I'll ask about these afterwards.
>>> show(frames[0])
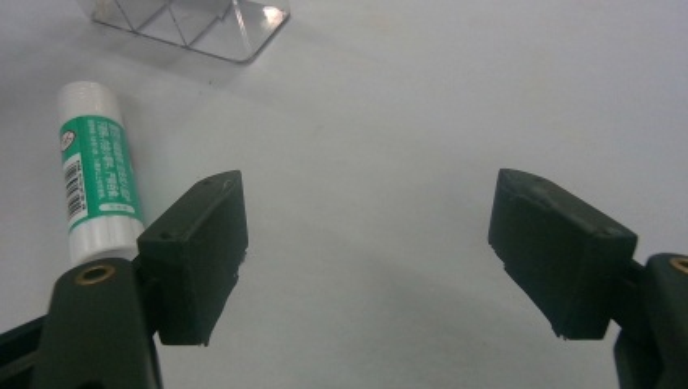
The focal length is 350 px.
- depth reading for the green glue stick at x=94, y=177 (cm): 13.8
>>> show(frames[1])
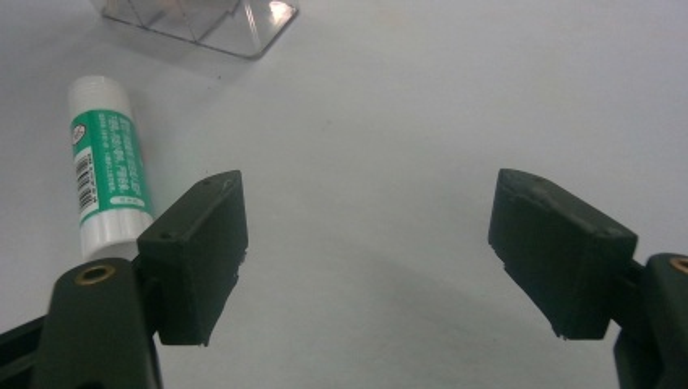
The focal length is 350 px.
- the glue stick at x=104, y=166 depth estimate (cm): 14.0
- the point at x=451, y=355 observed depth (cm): 12.4
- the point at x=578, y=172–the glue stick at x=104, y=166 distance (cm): 20.5
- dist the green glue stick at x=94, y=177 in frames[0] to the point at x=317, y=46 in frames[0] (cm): 14.1
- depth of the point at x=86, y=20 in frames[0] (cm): 23.6
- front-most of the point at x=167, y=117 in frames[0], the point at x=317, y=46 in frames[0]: point at x=167, y=117 in frames[0]
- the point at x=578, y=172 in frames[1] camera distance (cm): 16.2
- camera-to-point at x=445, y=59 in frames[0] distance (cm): 20.7
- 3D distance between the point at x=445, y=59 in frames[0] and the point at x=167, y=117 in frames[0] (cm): 16.0
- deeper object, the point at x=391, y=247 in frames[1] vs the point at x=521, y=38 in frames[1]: point at x=521, y=38 in frames[1]
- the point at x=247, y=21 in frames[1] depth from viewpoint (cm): 22.1
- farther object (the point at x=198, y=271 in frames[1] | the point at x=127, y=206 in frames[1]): point at x=127, y=206 in frames[1]
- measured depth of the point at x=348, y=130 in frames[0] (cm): 18.0
